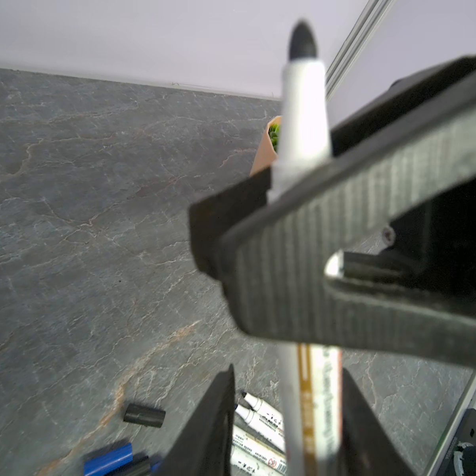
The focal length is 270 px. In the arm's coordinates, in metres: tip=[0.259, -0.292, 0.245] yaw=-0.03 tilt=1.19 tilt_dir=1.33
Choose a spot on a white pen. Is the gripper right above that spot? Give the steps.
White pen: at (260, 425)
Where the gripper would land: (162, 437)
Gap right in the image ≈ 0.097 m
Gap up in the image ≈ 0.011 m
Image right, in the arm's axes = (cos(yaw), sin(yaw)) = (cos(-0.03), sin(-0.03)) = (1.000, -0.030)
Image up, in the arm's axes = (-sin(yaw), cos(yaw)) = (0.030, 1.000)
Move = gap right × image right + gap up × image up = 0.097 × (1.000, -0.030) + 0.011 × (0.030, 1.000) = (0.097, 0.008) m
Goal = tip + move = (0.259, -0.292) + (0.097, 0.008) = (0.356, -0.284) m
Length of the move = √(0.097² + 0.008²) = 0.097 m
Lined up (within 0.02 m)? 0.097 ≥ 0.02, so no
